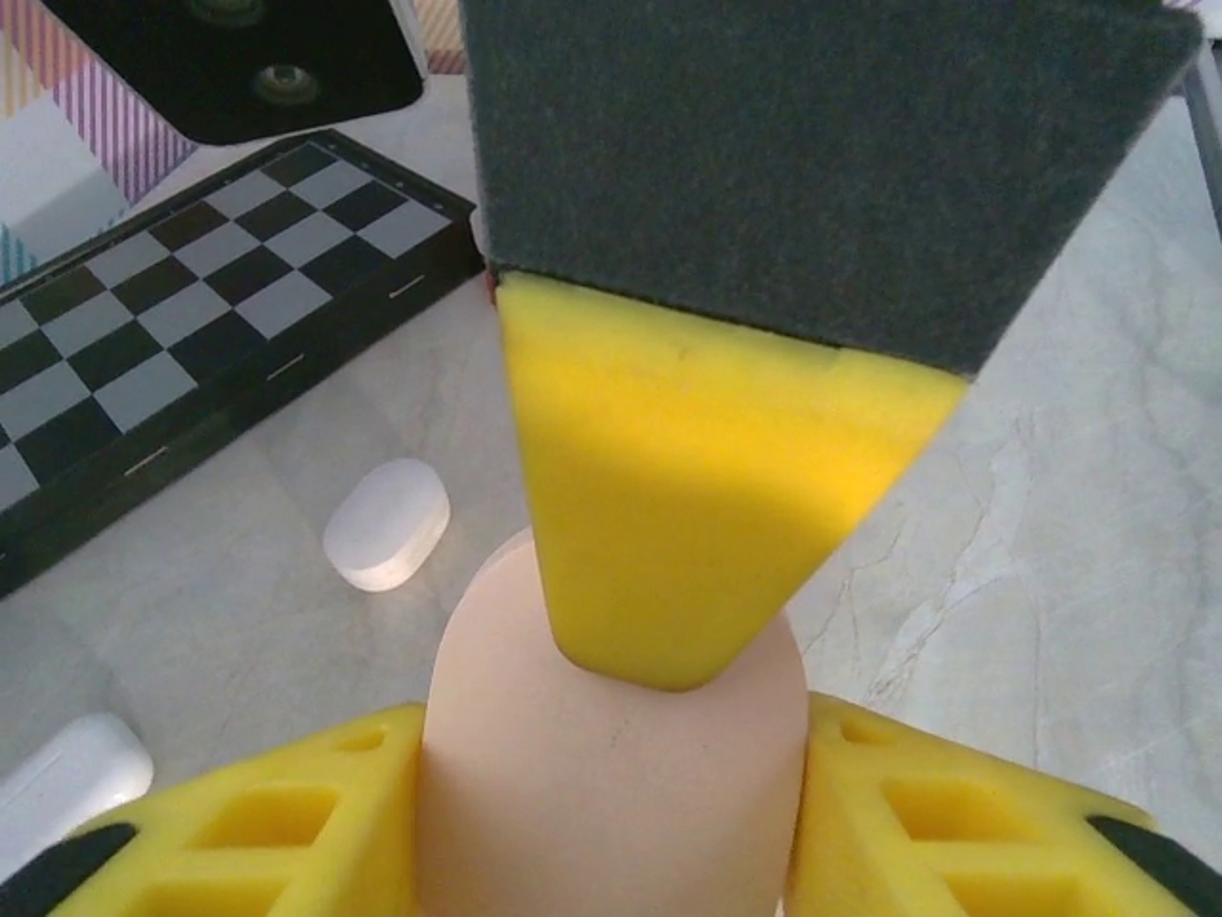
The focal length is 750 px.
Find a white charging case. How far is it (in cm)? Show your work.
Position in the image: (384, 530)
Edge pixels: (345, 578), (434, 471)
Size in the image = sqrt((434 - 345)**2 + (578 - 471)**2) = 139 px
Physical size ~ 5.8 cm
Depth = focal length * physical size / size in the image = 750 * 5.8 / 139 = 31.3 cm
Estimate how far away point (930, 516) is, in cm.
31.4
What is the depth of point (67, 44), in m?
0.530
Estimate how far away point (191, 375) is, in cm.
36.7
